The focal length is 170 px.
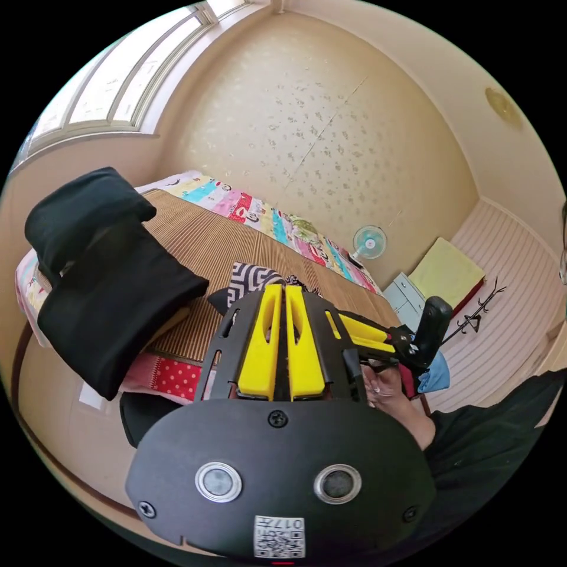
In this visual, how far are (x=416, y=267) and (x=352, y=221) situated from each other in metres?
1.806

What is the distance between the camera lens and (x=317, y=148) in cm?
153.1

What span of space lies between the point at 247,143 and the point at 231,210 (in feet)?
3.357

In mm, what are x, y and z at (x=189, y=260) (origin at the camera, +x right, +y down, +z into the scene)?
(-413, -125, 646)

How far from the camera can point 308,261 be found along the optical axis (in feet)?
4.444

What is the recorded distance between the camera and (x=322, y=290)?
112.5 centimetres

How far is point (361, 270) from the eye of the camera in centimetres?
208.9

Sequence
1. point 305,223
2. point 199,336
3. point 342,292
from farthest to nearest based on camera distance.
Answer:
1. point 305,223
2. point 342,292
3. point 199,336

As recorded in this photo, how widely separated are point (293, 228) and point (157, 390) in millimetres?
1799

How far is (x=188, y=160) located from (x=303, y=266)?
1922 millimetres

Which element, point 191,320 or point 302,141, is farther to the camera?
point 302,141

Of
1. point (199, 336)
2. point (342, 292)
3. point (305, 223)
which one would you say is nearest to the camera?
point (199, 336)

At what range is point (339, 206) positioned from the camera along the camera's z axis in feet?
6.567

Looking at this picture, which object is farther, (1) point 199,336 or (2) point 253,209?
(2) point 253,209

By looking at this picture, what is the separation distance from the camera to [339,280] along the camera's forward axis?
1425mm

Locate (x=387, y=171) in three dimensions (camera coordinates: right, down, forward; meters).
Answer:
(1.394, -1.599, 1.673)

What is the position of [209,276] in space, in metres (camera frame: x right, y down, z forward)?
(-0.309, -0.053, 0.641)

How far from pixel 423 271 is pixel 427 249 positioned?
1.623 feet

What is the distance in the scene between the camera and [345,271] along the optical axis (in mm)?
1715

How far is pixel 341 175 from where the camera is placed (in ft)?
5.724

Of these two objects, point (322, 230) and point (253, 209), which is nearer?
point (253, 209)

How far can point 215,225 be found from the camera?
37.74 inches

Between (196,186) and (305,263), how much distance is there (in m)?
1.256
